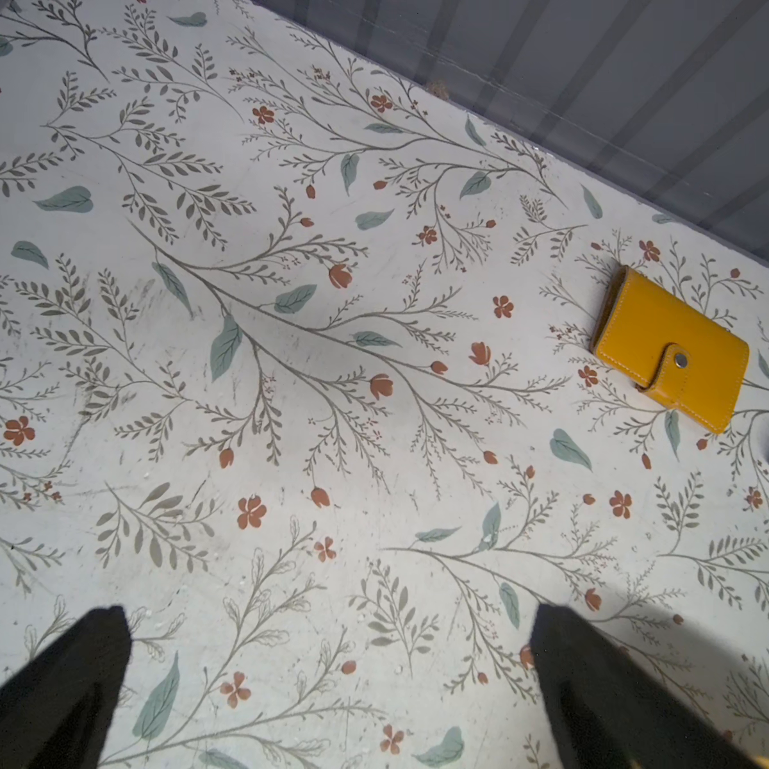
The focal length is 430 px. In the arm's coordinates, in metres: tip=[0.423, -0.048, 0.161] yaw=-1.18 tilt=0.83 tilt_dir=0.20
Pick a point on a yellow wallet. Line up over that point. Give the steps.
Yellow wallet: at (681, 356)
Going straight down, the gripper lands at: (271, 580)
Error right in the image ~ 0.272 m
Error up in the image ~ 0.128 m
Image right, in the arm's axes = (cos(yaw), sin(yaw)) = (cos(-1.18), sin(-1.18)) = (0.381, -0.925)
Image up, in the arm's axes = (-sin(yaw), cos(yaw)) = (0.925, 0.381)
Move = error right * image right + error up * image up = 0.272 * (0.381, -0.925) + 0.128 * (0.925, 0.381) = (0.222, -0.203) m
Goal = tip + move = (0.423, -0.048) + (0.222, -0.203) = (0.645, -0.251) m
Length of the move = sqrt(0.222**2 + (-0.203)**2) = 0.301 m
Lined up to begin with (within 0.02 m)? 0.301 >= 0.02, so no
